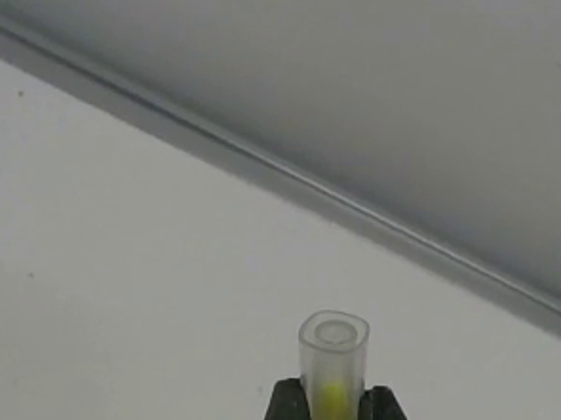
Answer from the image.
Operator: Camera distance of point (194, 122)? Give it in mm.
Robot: around 564 mm
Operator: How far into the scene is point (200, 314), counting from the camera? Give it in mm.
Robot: around 423 mm
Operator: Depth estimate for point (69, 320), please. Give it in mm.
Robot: around 391 mm
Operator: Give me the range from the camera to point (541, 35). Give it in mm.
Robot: around 471 mm
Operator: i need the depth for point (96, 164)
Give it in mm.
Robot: around 472 mm
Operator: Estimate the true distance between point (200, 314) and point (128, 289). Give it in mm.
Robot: around 41 mm
